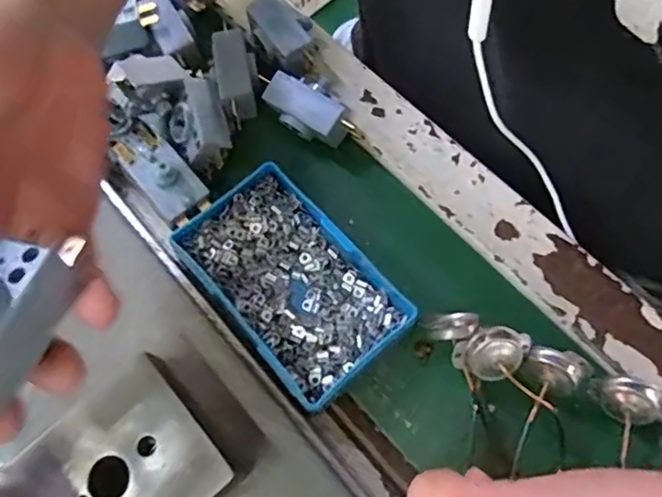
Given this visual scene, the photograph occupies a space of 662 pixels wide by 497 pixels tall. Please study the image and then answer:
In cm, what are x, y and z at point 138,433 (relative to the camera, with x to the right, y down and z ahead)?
(-7.9, 7.6, 24.3)

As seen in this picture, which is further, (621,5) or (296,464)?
(296,464)

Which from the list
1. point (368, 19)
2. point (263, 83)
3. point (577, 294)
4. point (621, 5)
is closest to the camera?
point (621, 5)

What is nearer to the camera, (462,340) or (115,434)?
(115,434)

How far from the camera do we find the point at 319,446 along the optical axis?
270 millimetres

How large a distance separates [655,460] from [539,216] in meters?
0.13

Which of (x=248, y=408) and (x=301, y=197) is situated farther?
(x=301, y=197)

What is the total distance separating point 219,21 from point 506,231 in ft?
0.72

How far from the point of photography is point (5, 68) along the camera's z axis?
0.18 metres

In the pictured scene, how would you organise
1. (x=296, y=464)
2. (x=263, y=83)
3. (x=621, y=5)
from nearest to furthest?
(x=621, y=5) → (x=296, y=464) → (x=263, y=83)

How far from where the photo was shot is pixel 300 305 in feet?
1.02

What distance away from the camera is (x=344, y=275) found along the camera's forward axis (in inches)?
12.29

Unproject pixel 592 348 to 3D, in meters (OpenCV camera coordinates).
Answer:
(0.127, 0.048, 0.296)

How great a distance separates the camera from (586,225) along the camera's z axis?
0.31 m

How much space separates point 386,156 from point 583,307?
131 mm

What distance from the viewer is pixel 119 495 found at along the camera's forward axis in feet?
0.78

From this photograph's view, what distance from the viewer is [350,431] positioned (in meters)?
0.29

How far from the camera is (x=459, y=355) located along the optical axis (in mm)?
277

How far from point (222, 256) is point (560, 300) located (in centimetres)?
17.5

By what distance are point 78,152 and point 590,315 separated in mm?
250

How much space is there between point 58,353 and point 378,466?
16.3 centimetres

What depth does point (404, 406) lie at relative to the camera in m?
0.30

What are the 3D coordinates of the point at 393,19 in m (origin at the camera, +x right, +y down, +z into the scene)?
(0.039, -0.142, 0.363)
